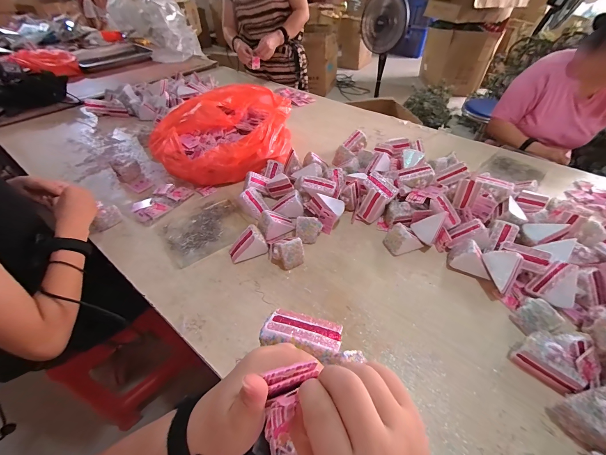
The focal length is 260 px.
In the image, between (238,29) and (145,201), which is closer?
(145,201)

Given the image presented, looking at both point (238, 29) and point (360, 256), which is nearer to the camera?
point (360, 256)

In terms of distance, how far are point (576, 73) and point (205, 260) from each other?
1585 mm

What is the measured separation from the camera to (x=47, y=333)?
17.79 inches

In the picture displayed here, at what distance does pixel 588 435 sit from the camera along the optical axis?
392 millimetres

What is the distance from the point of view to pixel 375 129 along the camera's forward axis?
1.17 metres

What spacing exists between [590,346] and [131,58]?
218.7cm

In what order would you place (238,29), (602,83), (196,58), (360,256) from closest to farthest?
(360,256)
(602,83)
(238,29)
(196,58)

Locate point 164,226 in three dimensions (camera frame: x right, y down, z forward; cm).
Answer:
(-36.3, -0.2, 69.1)

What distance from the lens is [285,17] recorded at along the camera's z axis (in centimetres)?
137.5

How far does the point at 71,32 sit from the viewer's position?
71.82 inches

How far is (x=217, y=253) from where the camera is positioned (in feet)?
2.12

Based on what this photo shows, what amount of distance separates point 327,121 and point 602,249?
1.00 meters

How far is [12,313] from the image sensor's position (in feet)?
1.35

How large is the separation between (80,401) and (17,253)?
917mm

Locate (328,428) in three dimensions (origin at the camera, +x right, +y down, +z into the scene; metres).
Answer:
(0.015, 0.118, 0.154)

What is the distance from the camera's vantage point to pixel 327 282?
0.59 metres

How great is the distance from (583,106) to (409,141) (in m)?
0.82

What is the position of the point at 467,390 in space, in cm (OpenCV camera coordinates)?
(28.2, 27.9, 44.9)

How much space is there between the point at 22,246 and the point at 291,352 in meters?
0.58

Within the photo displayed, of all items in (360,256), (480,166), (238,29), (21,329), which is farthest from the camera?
(238,29)

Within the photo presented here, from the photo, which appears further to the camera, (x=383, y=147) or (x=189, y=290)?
(x=383, y=147)

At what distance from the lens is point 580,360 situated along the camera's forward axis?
0.43 meters
